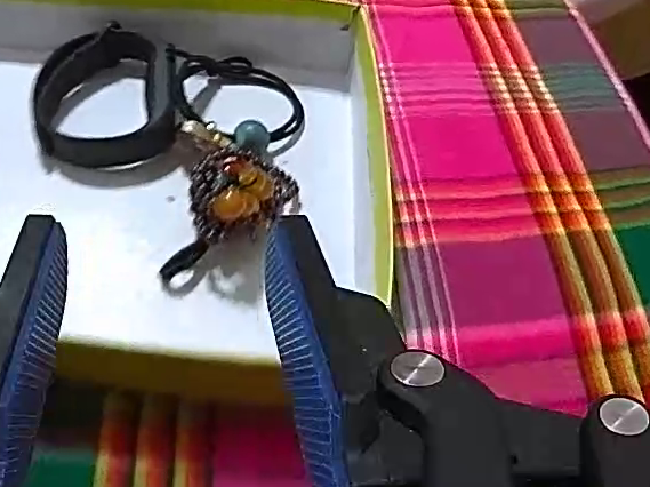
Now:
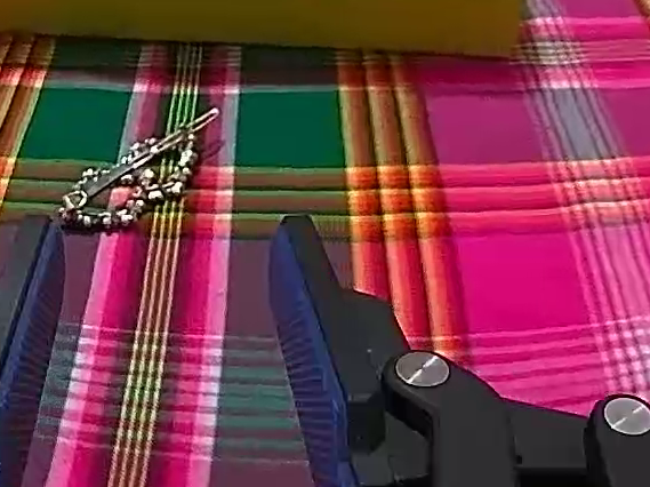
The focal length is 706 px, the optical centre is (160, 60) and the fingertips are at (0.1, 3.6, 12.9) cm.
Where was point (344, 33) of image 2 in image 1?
[116, 377]
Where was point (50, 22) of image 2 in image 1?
out of view
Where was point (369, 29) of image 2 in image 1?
[148, 378]
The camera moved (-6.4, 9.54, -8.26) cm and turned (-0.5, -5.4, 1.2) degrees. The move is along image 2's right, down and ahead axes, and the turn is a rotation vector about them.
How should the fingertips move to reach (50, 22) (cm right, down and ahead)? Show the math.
Same point in image 1: out of view, so can't triangulate
Depth ≈ 28.9 cm
Right of the camera = (x - centre x) · depth / focal length = (50 - 160) · 28.9 / 706 = -4.5 cm
Down from the camera = (y - centre y) · depth / focal length = (22 - 60) · 28.9 / 706 = -1.6 cm
Offset = (right, down, depth) - fingertips = (-4.5, -1.6, 28.9) - (0.1, 3.6, 12.9) = (-4.6, -5.2, 16.0) cm
Would closing now pinch that exact spot? no
